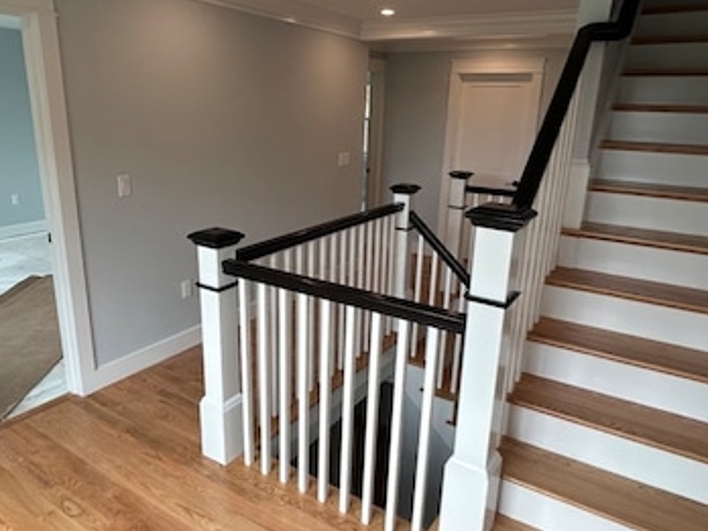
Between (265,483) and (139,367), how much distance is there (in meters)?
1.37

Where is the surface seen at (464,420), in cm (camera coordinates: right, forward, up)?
(34, 163, -48)

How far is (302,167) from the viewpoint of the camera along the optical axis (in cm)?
429

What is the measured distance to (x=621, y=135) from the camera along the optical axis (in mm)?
2585

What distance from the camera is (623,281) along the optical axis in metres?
2.18

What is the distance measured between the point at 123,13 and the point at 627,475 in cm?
312

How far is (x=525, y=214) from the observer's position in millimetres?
1476

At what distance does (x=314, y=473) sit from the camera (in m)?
2.89

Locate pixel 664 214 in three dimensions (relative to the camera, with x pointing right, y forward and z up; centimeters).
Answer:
(135, 230, 23)

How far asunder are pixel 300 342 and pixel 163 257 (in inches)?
61.7

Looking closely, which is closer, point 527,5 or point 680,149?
point 680,149

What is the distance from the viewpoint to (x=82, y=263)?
271 centimetres

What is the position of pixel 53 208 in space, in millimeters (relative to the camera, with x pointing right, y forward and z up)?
(-1542, 2558, 295)

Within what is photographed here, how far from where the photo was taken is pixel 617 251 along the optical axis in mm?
2236

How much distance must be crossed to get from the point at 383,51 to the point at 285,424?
4.73 meters

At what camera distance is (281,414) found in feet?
7.04

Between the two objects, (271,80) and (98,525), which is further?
(271,80)

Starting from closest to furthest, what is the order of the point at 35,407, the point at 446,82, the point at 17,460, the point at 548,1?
the point at 17,460, the point at 35,407, the point at 548,1, the point at 446,82

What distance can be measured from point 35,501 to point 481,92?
5176 millimetres

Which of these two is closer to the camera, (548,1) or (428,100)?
(548,1)

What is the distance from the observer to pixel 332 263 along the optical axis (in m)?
2.61

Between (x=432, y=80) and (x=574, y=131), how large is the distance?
371cm

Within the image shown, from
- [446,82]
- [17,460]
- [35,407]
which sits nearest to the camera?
[17,460]
